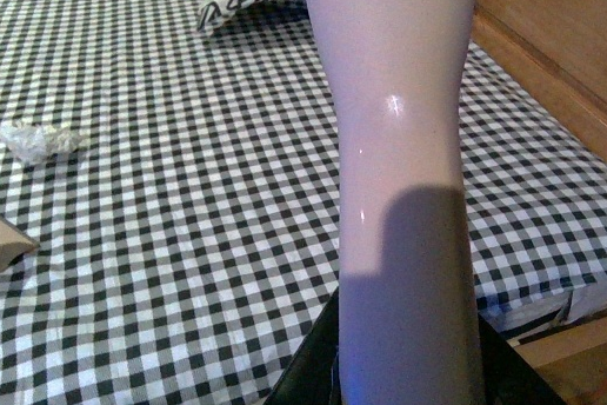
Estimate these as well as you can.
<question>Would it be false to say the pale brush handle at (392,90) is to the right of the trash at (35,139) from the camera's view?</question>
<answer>no</answer>
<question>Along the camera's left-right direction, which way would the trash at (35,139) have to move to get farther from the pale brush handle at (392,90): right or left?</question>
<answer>left</answer>
